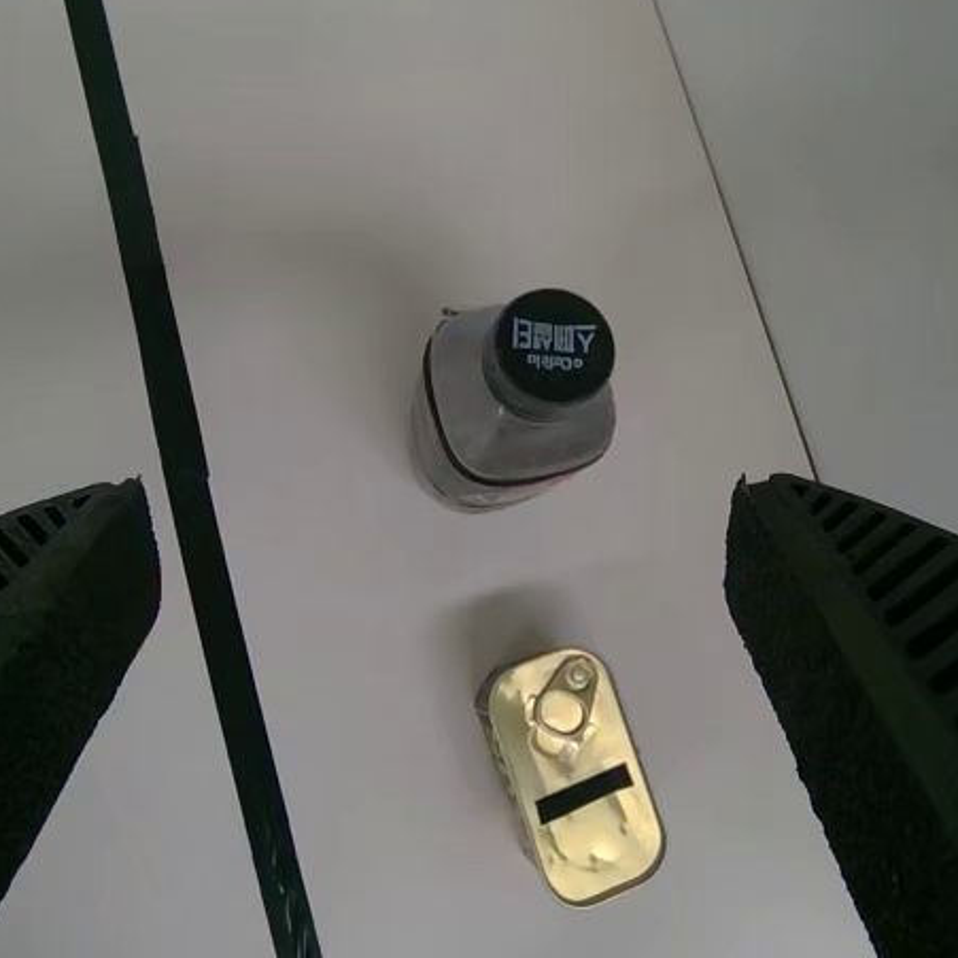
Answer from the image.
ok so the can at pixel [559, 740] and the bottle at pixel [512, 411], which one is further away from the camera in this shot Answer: When the can at pixel [559, 740] and the bottle at pixel [512, 411] are compared by camera distance, the farther is the can.
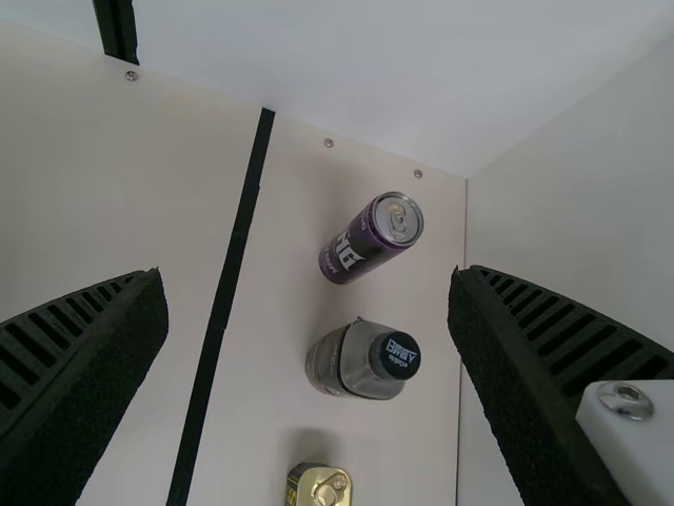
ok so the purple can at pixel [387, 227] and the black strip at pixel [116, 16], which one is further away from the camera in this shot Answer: When the purple can at pixel [387, 227] and the black strip at pixel [116, 16] are compared by camera distance, the farther is the black strip.
